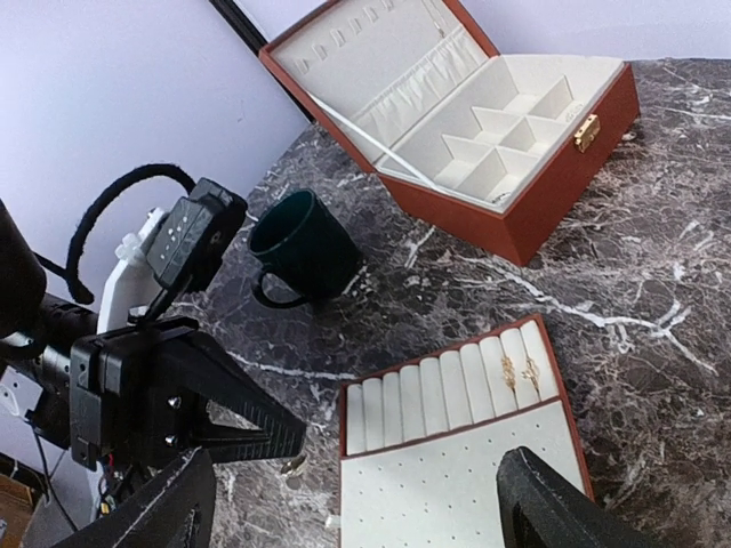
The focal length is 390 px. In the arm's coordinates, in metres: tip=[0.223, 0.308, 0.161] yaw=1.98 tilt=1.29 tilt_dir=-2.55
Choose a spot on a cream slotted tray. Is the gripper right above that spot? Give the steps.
Cream slotted tray: at (432, 422)
Going straight down, the gripper lands at: (487, 522)
Error right in the image ≈ -0.026 m
Error up in the image ≈ 0.070 m
Image right, in the arm's axes = (cos(yaw), sin(yaw)) = (cos(1.98), sin(1.98)) = (-0.398, 0.917)
Image up, in the arm's axes = (-sin(yaw), cos(yaw)) = (-0.917, -0.398)
Move = error right * image right + error up * image up = -0.026 * (-0.398, 0.917) + 0.070 * (-0.917, -0.398) = (-0.054, -0.052) m
New position = tip + move = (0.223, 0.308) + (-0.054, -0.052) = (0.169, 0.256) m
Distance to move = sqrt((-0.054)^2 + (-0.052)^2) = 0.075 m
Lined up (within 0.02 m)? 0.075 >= 0.02, so no
